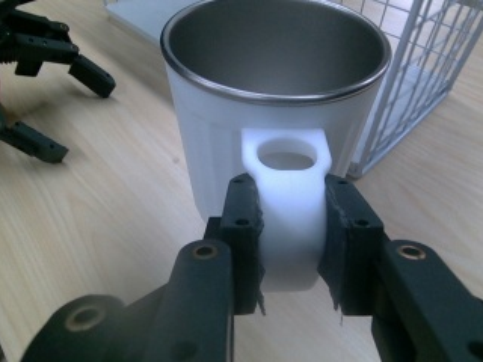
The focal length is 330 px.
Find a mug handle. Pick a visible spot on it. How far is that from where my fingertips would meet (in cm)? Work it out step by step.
Where the fingertips would meet: at (285, 199), depth ≈ 11.2 cm
Mug handle: at (296, 216), depth ≈ 8.8 cm
Forward = object depth − fingertip depth = 8.8 − 11.2 = -2.4 cm
Right of the fingertips ≈ 0.1 cm
Down from the fingertips ≈ 0.3 cm
Total distance = √(forward² + right² + down²) = √((-2.4)² + 0.1² + 0.3²) = 2.4 cm
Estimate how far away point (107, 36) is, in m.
0.41
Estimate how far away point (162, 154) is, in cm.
27.7
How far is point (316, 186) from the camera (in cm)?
9.2
